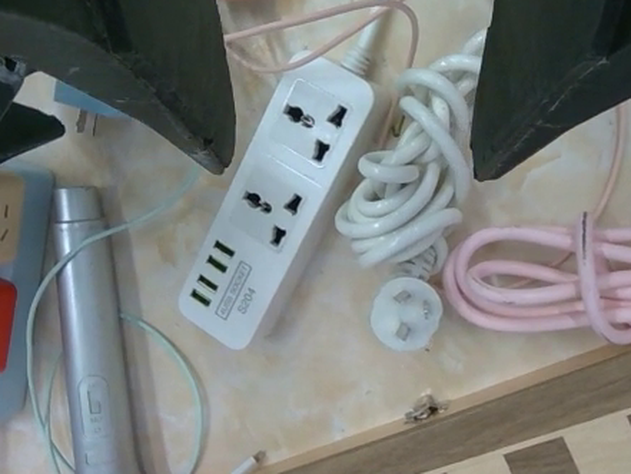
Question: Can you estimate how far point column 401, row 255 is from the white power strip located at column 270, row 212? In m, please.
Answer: 0.074 meters

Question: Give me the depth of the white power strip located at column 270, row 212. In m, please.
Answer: 0.321 meters

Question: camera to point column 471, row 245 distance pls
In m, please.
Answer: 0.290 meters

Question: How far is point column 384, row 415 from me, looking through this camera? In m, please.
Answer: 0.344 meters

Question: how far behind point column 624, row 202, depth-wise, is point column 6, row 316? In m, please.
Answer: 0.104 meters

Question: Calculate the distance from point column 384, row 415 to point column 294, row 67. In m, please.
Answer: 0.193 meters

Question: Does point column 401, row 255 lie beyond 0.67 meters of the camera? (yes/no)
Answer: No

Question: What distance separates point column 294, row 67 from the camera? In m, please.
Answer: 0.306 meters

